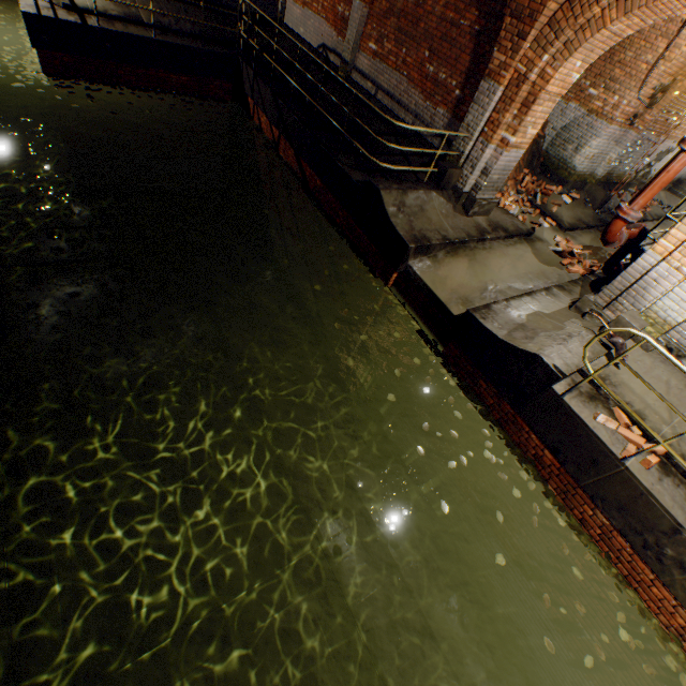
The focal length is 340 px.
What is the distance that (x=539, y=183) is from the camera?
10703mm

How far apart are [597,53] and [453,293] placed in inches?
181

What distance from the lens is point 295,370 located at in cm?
965

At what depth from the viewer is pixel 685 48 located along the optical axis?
25.1 feet

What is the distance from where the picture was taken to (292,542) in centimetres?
732

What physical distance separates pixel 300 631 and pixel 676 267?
8.92m

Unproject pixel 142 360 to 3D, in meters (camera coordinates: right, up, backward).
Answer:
(-5.31, -0.47, -9.06)

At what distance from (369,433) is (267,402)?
2.79 meters

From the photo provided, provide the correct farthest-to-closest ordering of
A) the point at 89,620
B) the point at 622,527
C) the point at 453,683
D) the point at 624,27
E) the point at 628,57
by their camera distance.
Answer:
the point at 628,57, the point at 453,683, the point at 89,620, the point at 624,27, the point at 622,527

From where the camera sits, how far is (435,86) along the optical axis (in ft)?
25.5

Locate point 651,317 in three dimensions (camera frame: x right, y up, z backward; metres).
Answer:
(4.87, 0.40, -5.42)

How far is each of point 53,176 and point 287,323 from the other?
950cm

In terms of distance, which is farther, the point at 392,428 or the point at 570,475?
the point at 392,428

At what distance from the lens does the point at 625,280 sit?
577cm

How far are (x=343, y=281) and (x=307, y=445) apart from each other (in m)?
4.21

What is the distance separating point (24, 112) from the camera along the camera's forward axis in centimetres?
1356

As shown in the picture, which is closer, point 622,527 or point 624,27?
point 622,527

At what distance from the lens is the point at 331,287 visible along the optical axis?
30.0 feet

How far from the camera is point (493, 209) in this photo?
847cm

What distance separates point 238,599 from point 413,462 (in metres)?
4.41

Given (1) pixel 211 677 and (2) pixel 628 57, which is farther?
(2) pixel 628 57

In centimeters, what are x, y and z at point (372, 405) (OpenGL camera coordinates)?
(77, -164, -898)

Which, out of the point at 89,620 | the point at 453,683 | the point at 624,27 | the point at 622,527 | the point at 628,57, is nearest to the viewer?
the point at 622,527
